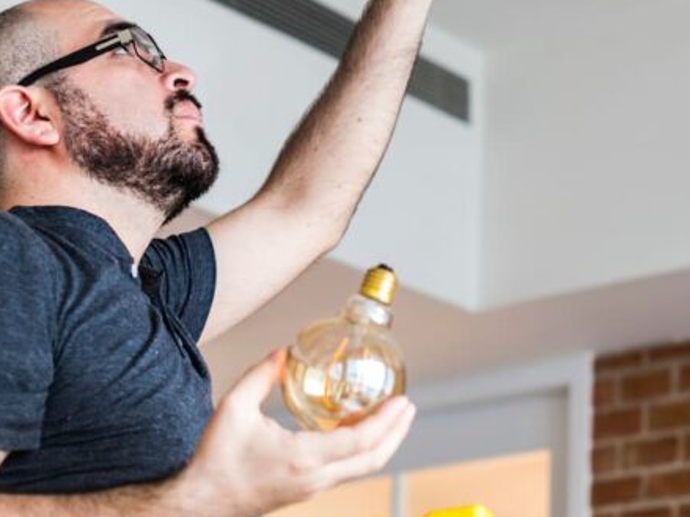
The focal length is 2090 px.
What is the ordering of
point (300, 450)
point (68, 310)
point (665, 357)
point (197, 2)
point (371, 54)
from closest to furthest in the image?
point (300, 450), point (68, 310), point (371, 54), point (197, 2), point (665, 357)

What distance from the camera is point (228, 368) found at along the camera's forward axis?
459 cm

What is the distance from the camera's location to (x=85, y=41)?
181 centimetres

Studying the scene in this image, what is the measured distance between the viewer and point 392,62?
2.03 m

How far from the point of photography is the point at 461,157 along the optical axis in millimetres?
4054

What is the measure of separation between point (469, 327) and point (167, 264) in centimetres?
230

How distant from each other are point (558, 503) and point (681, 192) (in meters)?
0.84

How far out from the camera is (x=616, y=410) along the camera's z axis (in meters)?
4.23

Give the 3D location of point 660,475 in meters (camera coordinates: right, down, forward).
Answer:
(0.62, 0.42, 4.12)

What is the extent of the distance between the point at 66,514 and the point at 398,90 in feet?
2.72

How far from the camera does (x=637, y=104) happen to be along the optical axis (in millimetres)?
3864

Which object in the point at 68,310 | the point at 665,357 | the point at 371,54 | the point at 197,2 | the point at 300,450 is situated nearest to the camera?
the point at 300,450

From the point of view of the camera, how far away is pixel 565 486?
14.1ft

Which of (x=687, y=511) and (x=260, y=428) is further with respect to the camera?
(x=687, y=511)

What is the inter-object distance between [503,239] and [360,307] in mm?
2573

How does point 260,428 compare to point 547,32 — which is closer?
point 260,428

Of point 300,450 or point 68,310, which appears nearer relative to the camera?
point 300,450

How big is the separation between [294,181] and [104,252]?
43 cm

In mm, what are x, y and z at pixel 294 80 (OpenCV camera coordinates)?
(-89, -313, 3684)

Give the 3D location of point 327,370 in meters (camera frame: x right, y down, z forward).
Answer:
(-0.01, 0.07, 1.41)

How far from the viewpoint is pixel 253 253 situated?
196 cm

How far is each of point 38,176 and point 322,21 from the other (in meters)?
2.09

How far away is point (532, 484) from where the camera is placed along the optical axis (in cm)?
437
